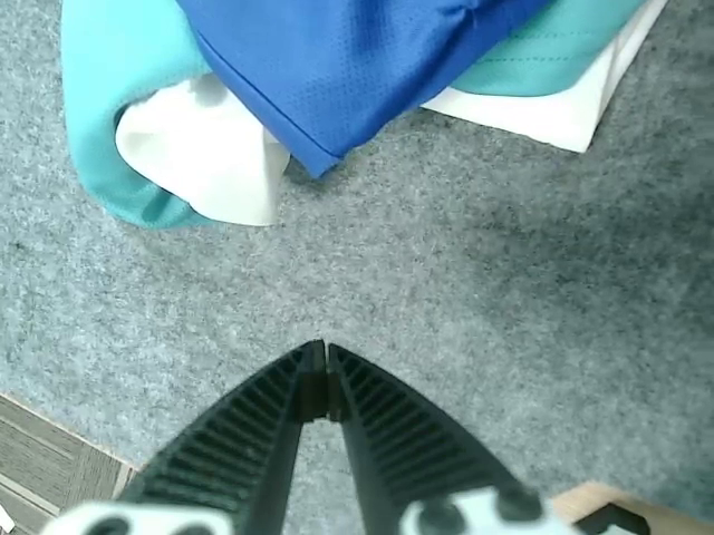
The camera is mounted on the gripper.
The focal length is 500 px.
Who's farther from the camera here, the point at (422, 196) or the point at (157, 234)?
The point at (157, 234).
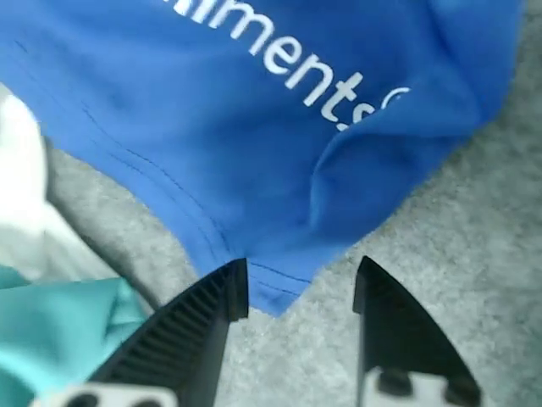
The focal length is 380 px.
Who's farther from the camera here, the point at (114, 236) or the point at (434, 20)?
The point at (114, 236).
